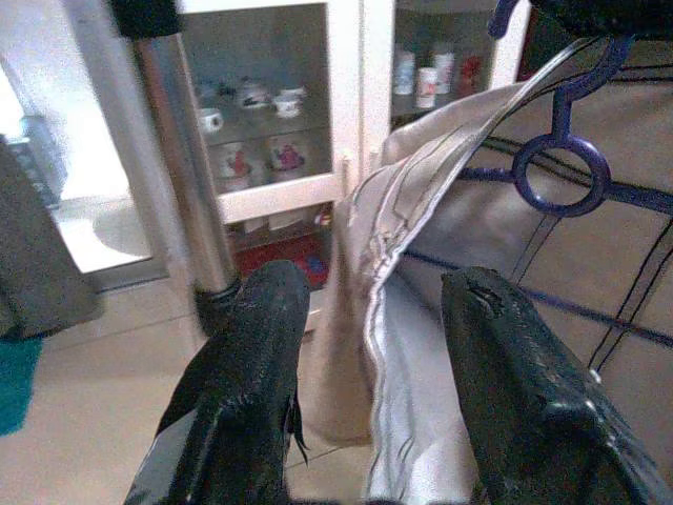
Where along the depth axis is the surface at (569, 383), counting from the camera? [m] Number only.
0.061
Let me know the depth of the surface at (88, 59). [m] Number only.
0.944
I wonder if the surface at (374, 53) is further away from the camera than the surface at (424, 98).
nope
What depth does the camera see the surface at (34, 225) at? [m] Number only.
0.931
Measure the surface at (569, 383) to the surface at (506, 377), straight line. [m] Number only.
0.009
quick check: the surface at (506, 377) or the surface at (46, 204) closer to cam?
surface at (506, 377)
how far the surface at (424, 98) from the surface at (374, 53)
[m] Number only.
0.174
